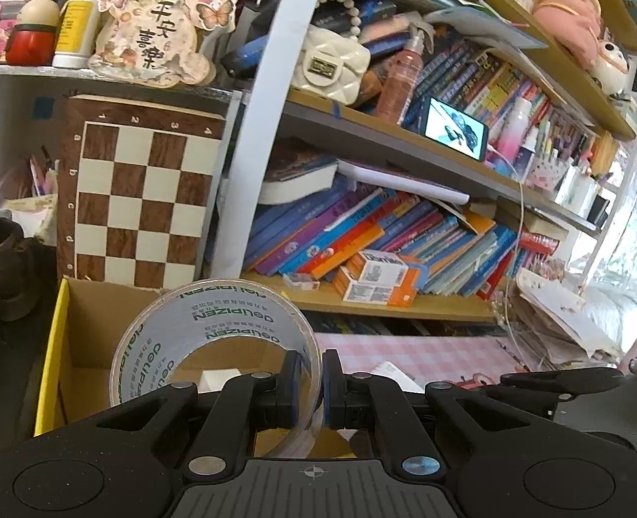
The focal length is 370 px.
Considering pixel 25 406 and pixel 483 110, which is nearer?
pixel 25 406

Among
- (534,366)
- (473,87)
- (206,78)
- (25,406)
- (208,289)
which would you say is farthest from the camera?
(534,366)

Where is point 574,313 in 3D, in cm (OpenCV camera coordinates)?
(63.2, 12.8, 73.1)

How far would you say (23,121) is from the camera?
0.473 metres

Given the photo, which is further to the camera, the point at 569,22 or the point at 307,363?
the point at 569,22

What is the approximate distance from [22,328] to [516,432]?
0.425m

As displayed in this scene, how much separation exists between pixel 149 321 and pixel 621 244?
7.077ft

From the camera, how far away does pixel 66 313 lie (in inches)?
10.93

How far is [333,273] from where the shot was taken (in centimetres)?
63.4

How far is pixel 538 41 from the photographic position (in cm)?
42.2

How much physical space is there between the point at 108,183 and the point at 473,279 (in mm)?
749

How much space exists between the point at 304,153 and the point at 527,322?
0.628m

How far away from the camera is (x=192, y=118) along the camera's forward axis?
282 millimetres

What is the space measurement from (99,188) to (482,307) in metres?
0.788

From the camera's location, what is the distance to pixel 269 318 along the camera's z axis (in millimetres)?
149

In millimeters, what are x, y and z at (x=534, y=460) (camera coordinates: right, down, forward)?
(41, 38, 53)

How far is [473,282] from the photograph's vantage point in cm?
79.3

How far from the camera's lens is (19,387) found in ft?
0.790

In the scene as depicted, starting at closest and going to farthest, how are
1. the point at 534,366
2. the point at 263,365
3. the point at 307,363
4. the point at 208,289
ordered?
the point at 307,363, the point at 208,289, the point at 263,365, the point at 534,366

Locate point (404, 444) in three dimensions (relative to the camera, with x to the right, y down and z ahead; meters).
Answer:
(0.017, 0.036, 0.064)

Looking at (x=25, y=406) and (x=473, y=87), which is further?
(x=473, y=87)

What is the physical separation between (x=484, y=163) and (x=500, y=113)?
115mm

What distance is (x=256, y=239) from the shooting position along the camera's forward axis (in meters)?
0.564
